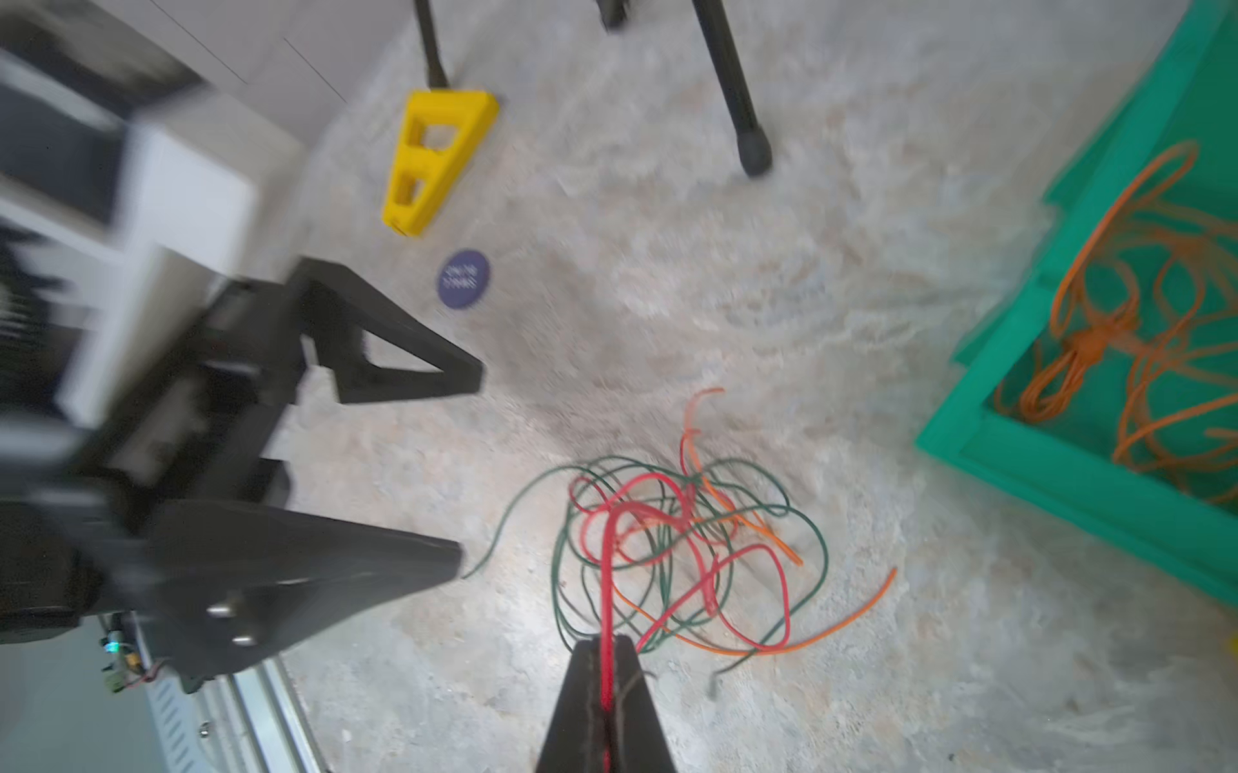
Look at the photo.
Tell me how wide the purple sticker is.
5.1cm
